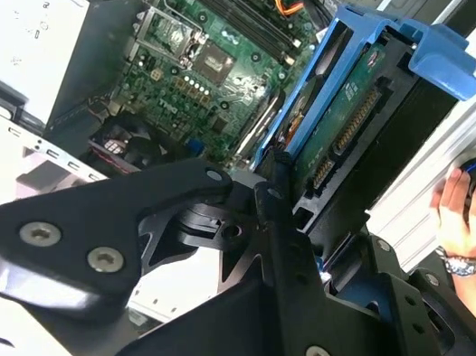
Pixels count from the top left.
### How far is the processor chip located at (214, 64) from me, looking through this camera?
44.5 cm

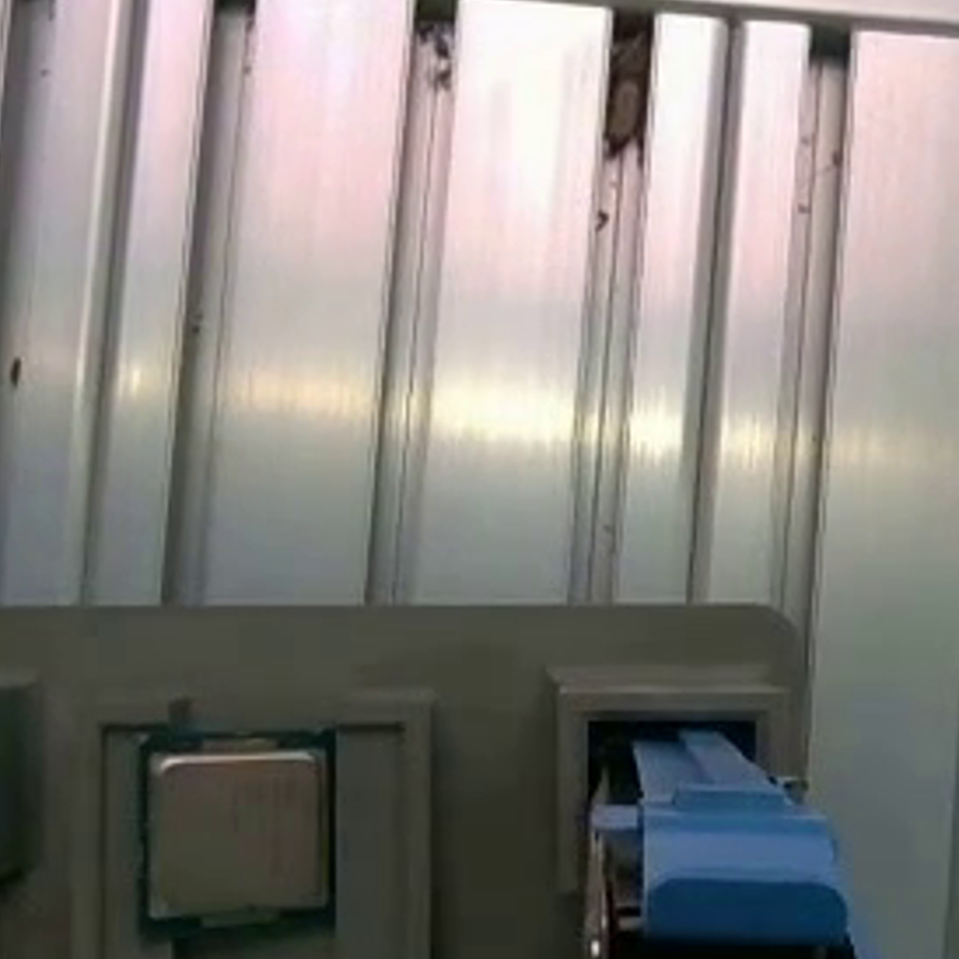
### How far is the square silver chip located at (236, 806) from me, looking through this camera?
25.3 cm

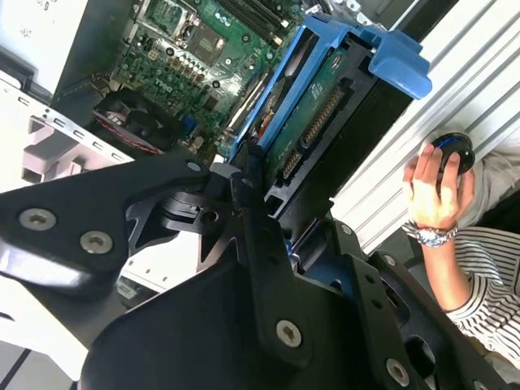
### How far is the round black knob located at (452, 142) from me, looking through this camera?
47.0 cm

